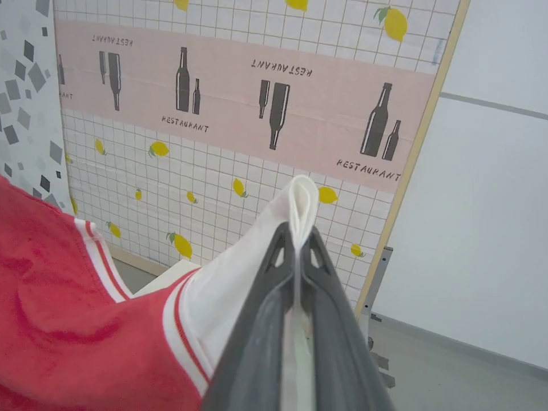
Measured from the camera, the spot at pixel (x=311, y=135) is 77 cm away.
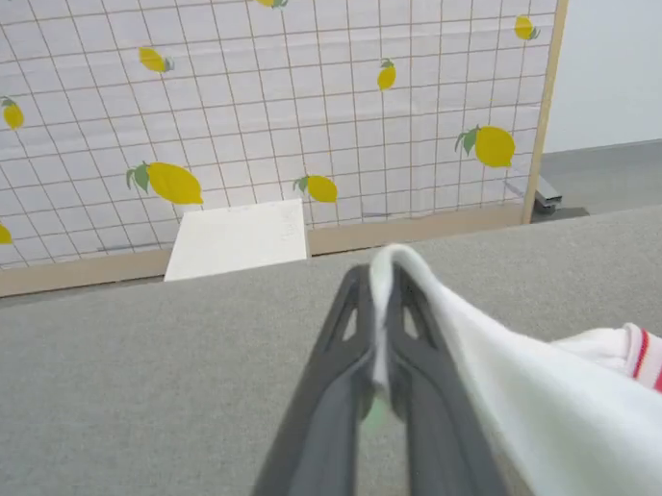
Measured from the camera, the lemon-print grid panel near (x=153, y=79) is 72 cm away.
